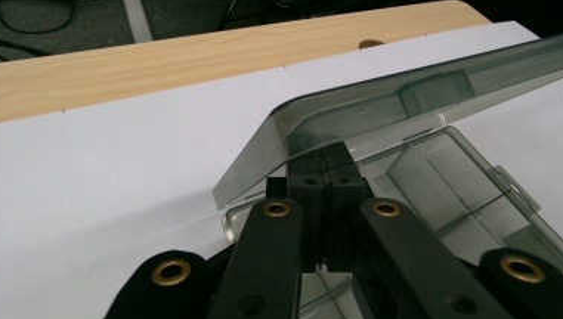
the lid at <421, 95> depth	9.1cm
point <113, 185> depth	22.8cm
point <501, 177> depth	22.7cm
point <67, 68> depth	31.2cm
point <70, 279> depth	19.1cm
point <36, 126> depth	24.8cm
